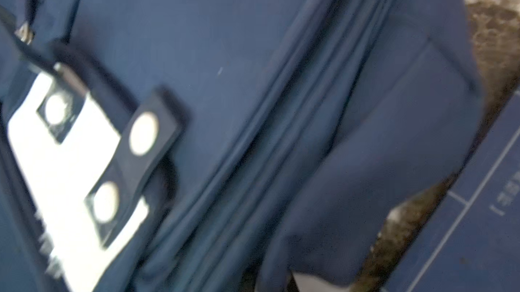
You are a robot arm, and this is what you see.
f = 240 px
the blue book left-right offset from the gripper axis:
Right 9.6 centimeters.
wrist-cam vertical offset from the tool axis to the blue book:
Down 0.3 centimeters.
